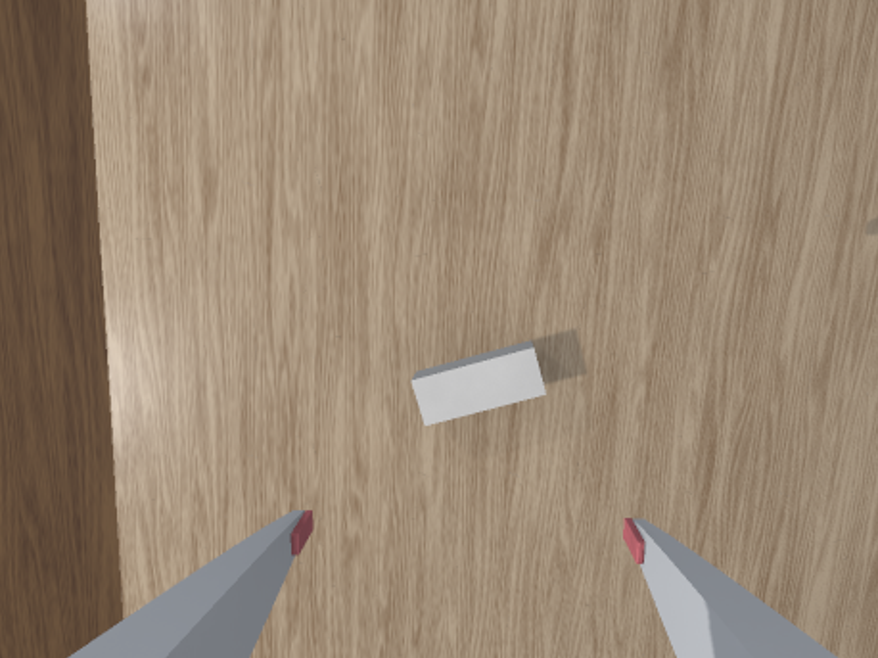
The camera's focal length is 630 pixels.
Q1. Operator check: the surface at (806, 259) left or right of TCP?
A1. Right, judging by the image.

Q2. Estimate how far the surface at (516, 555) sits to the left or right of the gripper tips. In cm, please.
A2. 3.1 centimetres right or so.

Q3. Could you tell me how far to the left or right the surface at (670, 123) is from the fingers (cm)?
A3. Estimate: 11.6 centimetres right.

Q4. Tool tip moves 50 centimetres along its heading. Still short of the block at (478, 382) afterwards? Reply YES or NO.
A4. NO

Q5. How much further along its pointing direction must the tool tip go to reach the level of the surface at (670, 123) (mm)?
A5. 230 millimetres.

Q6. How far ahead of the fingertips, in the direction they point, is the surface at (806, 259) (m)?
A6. Looks like 0.228 metres.

